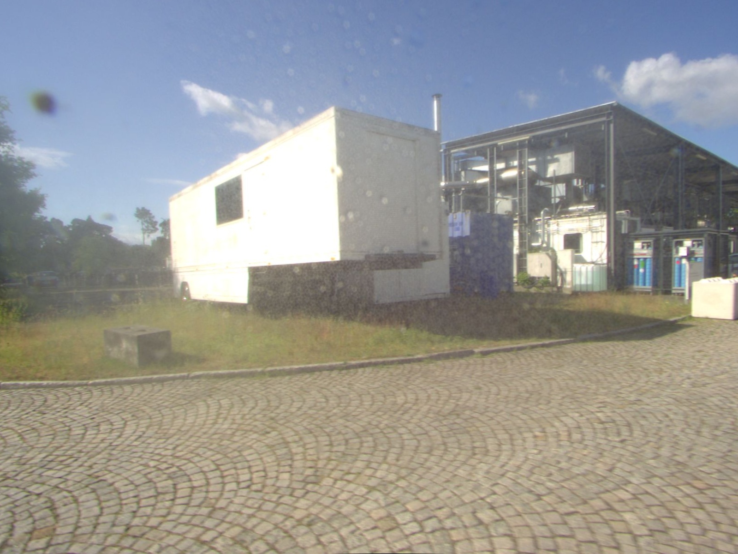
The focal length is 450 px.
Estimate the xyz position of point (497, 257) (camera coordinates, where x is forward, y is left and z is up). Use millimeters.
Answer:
(15623, -4502, 646)

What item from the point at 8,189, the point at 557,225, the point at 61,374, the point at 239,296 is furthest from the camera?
the point at 8,189

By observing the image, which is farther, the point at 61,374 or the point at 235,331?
the point at 235,331

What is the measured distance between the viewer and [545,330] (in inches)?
324

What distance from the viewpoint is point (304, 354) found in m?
6.88

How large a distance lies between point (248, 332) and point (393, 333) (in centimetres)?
295

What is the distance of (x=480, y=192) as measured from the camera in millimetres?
23407

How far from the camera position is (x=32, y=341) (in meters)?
8.06

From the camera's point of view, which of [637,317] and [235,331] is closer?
[235,331]

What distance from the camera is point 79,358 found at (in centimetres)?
690

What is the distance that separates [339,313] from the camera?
10.7 m

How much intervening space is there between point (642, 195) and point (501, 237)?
1741 centimetres

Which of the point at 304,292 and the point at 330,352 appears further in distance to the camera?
the point at 304,292

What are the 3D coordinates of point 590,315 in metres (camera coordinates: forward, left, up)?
(9.57, -4.78, -0.79)

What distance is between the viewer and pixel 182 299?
14701mm

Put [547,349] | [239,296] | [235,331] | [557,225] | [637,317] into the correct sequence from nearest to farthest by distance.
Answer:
[547,349] → [235,331] → [637,317] → [239,296] → [557,225]

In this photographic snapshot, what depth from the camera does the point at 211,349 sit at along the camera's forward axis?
748cm

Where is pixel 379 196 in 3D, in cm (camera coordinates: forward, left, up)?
(812, -20, 138)

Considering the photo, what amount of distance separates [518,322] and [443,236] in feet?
7.18

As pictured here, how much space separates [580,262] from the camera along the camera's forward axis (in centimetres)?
1823

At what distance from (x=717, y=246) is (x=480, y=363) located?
46.8ft

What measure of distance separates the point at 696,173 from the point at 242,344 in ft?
116

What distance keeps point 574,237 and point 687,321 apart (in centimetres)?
926
